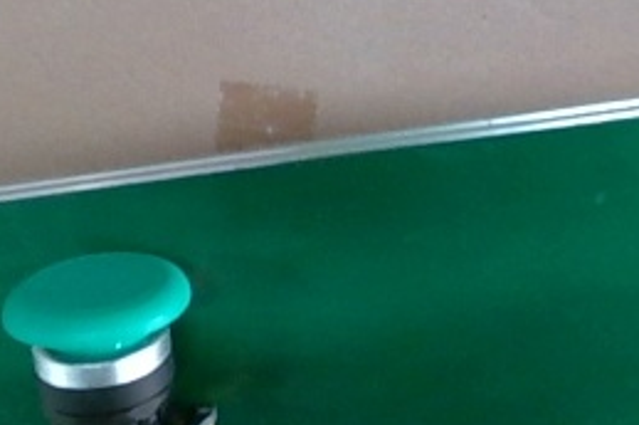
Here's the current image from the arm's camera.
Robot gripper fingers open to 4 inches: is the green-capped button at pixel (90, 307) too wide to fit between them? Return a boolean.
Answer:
False
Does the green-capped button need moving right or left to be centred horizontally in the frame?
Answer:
right
